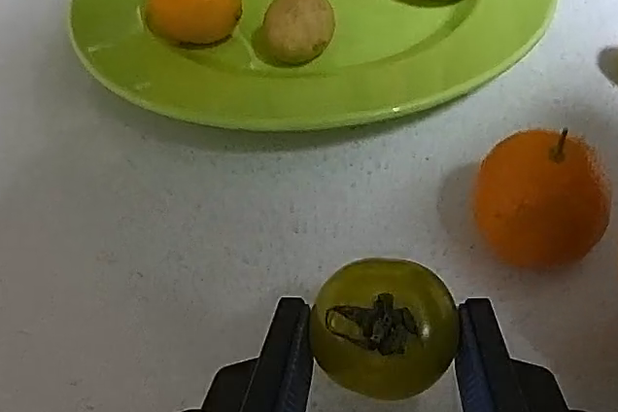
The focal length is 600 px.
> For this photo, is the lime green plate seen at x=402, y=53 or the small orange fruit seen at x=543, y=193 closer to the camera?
The small orange fruit, I think.
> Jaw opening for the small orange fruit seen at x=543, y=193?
I'd put it at 3.9 centimeters.
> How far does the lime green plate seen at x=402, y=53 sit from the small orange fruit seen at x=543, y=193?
My estimate is 9.8 centimeters.
